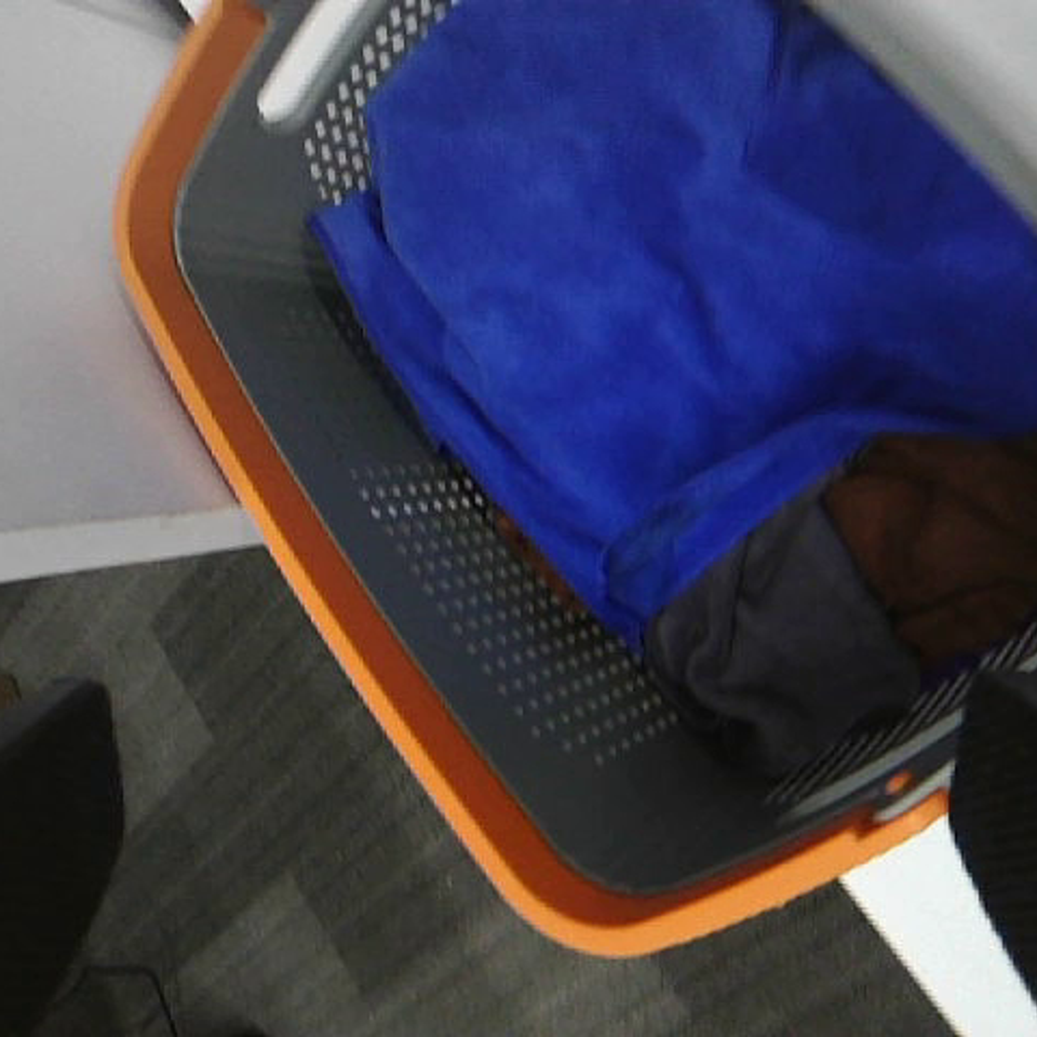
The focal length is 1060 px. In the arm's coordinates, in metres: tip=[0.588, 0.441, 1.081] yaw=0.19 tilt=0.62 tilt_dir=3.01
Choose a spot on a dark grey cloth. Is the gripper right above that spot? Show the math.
Dark grey cloth: pixel (778, 651)
Spot straight below the gripper: (1020, 439)
Error right in the picture ≈ -0.068 m
Error up in the picture ≈ -0.083 m
Picture right, in the arm's axes = (cos(yaw), sin(yaw)) = (cos(0.19), sin(0.19)) = (0.982, 0.189)
Picture up, in the arm's axes = (-sin(yaw), cos(yaw)) = (-0.189, 0.982)
Move = error right * picture right + error up * picture up = -0.068 * (0.982, 0.189) + (-0.083) * (-0.189, 0.982) = (-0.051, -0.094) m
Target = tip + move = (0.588, 0.441) + (-0.051, -0.094) = (0.537, 0.347) m
Length of the move = sqrt((-0.051)^2 + (-0.094)^2) = 0.107 m
Lined up (within 0.02 m)? 0.107 >= 0.02, so no
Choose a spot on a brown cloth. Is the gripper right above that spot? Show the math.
Brown cloth: pixel (994, 517)
Spot straight below the gripper: (1020, 439)
Error right in the picture ≈ -0.003 m
Error up in the picture ≈ -0.027 m
Picture right, in the arm's axes = (cos(yaw), sin(yaw)) = (cos(0.19), sin(0.19)) = (0.982, 0.189)
Picture up, in the arm's axes = (-sin(yaw), cos(yaw)) = (-0.189, 0.982)
Move = error right * picture right + error up * picture up = -0.003 * (0.982, 0.189) + (-0.027) * (-0.189, 0.982) = (0.002, -0.027) m
Target = tip + move = (0.588, 0.441) + (0.002, -0.027) = (0.590, 0.414) m
Length of the move = sqrt(0.002^2 + (-0.027)^2) = 0.027 m
Lined up (within 0.02 m)? 0.027 >= 0.02, so no
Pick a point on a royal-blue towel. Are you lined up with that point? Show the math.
Royal-blue towel: pixel (690, 284)
Spot straight below the gripper: (1020, 439)
Error right in the picture ≈ -0.114 m
Error up in the picture ≈ 0.052 m
Picture right, in the arm's axes = (cos(yaw), sin(yaw)) = (cos(0.19), sin(0.19)) = (0.982, 0.189)
Picture up, in the arm's axes = (-sin(yaw), cos(yaw)) = (-0.189, 0.982)
Move = error right * picture right + error up * picture up = -0.114 * (0.982, 0.189) + 0.052 * (-0.189, 0.982) = (-0.122, 0.030) m
Target = tip + move = (0.588, 0.441) + (-0.122, 0.030) = (0.466, 0.471) m
Length of the move = sqrt((-0.122)^2 + 0.030^2) = 0.126 m
Lined up (within 0.02 m)? 0.126 >= 0.02, so no
